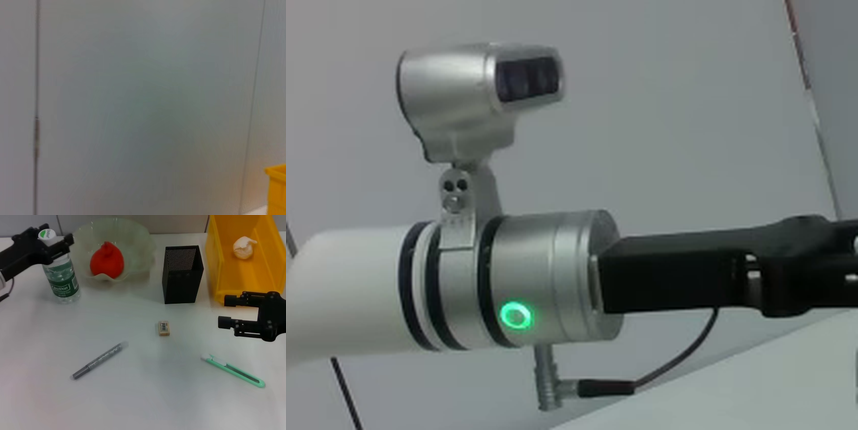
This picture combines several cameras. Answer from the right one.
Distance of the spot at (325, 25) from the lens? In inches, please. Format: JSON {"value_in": 34.0}
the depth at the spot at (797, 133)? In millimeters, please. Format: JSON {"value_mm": 970}
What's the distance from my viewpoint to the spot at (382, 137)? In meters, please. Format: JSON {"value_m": 0.881}
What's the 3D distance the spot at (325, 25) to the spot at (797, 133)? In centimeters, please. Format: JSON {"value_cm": 36.1}
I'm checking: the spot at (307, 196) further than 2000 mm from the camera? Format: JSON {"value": false}
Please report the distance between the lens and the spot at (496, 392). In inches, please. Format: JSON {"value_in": 36.3}
